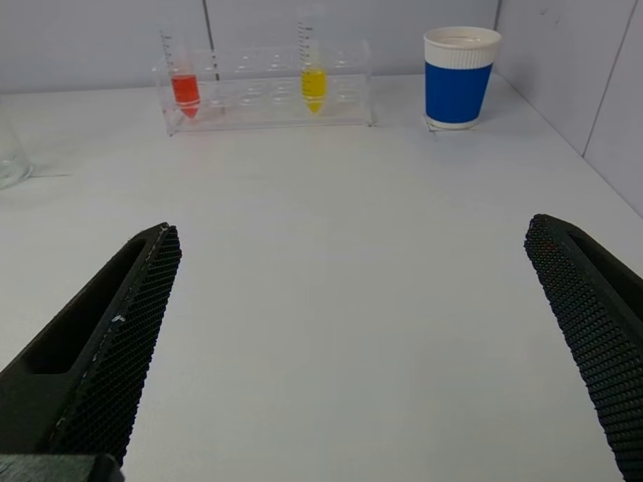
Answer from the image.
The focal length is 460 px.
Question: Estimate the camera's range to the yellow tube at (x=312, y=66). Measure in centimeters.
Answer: Approximately 51.5 cm

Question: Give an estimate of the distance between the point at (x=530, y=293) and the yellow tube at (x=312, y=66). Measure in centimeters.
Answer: Approximately 34.6 cm

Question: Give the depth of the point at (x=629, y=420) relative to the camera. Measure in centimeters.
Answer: Approximately 8.1 cm

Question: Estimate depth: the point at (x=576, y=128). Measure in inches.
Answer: Approximately 18.0 in

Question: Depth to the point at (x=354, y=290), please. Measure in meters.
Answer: Approximately 0.310 m

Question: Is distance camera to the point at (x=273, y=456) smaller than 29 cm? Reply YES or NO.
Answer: YES

